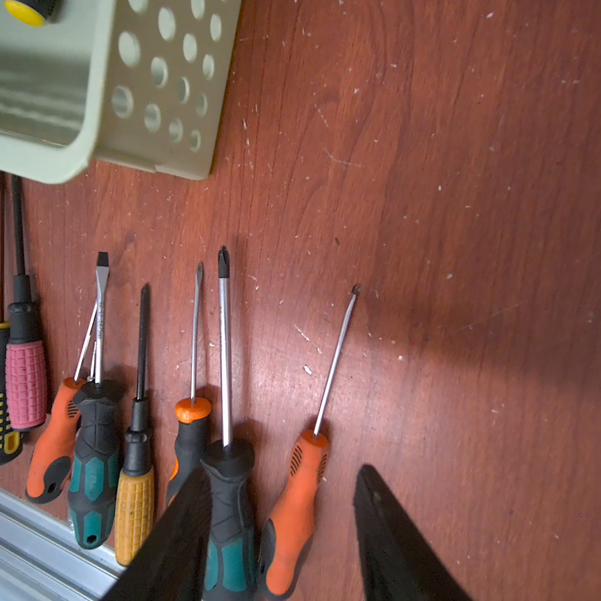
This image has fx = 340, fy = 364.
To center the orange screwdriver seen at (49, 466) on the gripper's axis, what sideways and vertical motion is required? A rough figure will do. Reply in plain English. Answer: It's 0.16 meters left and 0.10 meters down.
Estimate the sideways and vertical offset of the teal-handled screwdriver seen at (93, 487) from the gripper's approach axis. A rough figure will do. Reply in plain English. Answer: It's 0.12 meters left and 0.10 meters down.
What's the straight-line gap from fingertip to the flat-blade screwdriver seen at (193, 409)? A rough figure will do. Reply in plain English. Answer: My estimate: 0.11 meters.
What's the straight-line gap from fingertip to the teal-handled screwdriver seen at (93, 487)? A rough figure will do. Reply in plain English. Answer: My estimate: 0.18 meters.
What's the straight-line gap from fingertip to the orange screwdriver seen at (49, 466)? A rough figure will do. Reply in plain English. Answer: My estimate: 0.21 meters.
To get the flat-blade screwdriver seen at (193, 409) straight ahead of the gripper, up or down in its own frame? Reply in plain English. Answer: It's down.
